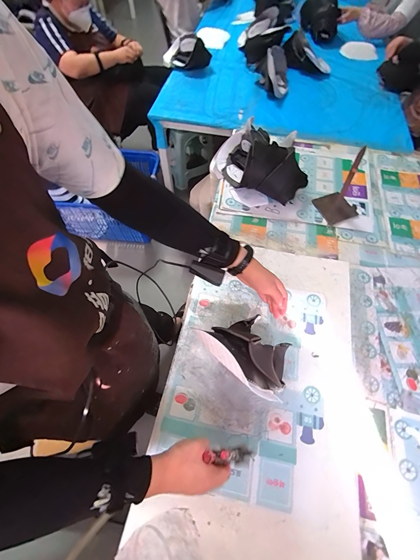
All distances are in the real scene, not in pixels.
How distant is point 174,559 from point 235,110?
153.0 centimetres

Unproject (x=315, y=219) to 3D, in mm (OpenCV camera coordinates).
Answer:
(368, -213, 928)

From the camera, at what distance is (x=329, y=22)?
145.1cm

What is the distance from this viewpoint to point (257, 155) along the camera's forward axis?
92.4 centimetres

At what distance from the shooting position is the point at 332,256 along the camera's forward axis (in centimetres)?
84.1

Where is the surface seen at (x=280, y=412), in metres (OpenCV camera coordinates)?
(0.167, 0.312, 0.623)

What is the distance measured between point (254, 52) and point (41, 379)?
180.6 centimetres

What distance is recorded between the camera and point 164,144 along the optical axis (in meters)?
1.361

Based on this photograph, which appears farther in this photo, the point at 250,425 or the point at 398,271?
the point at 398,271

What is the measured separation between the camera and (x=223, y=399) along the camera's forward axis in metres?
0.643

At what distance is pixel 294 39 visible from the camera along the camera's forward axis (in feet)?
4.474

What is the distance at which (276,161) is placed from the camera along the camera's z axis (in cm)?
91.9

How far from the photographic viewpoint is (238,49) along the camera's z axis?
149.6 cm

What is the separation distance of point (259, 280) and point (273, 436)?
1.201 ft

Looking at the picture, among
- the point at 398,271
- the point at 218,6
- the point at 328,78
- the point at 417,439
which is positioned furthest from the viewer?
the point at 218,6

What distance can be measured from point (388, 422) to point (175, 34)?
2578 millimetres

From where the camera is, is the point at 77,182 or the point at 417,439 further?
the point at 417,439

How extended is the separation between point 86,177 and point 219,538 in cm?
68.6

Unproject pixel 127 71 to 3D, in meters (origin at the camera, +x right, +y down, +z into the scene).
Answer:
(-0.502, -1.270, 1.611)

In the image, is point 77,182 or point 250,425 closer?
point 77,182

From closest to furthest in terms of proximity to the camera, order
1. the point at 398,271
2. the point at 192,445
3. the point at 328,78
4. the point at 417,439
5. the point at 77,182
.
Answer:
the point at 77,182, the point at 192,445, the point at 417,439, the point at 398,271, the point at 328,78

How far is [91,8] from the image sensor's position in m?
1.476

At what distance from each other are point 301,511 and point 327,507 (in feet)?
0.185
